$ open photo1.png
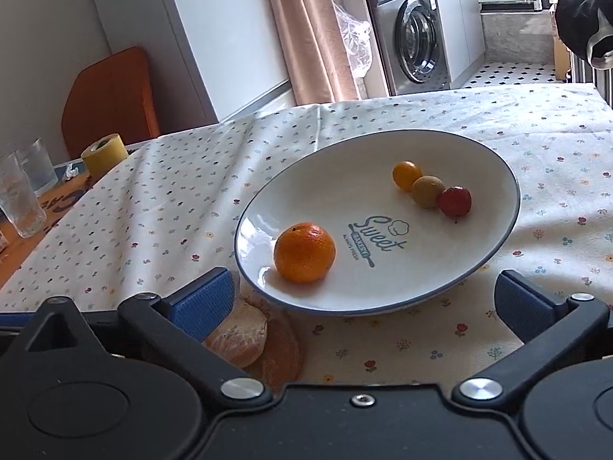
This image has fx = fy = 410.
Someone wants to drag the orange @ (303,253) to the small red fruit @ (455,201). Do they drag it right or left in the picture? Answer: right
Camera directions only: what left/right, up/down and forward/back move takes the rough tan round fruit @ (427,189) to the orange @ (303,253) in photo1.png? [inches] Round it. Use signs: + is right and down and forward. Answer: (-4, 2, -2)
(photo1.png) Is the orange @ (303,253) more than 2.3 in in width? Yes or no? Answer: no
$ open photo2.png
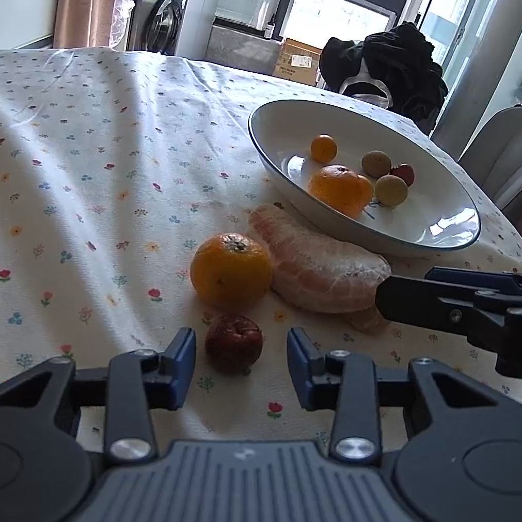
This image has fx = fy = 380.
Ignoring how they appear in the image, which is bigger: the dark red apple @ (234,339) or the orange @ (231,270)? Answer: orange
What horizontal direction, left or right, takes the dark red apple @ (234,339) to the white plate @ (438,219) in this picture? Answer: right
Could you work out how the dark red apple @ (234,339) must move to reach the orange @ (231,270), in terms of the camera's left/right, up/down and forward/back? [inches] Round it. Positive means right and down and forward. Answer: (0, -1, 1)
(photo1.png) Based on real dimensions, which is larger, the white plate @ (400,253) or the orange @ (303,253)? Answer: white plate
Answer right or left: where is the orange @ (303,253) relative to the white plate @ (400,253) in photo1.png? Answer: left
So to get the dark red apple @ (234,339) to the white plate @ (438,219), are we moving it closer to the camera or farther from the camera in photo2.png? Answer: farther
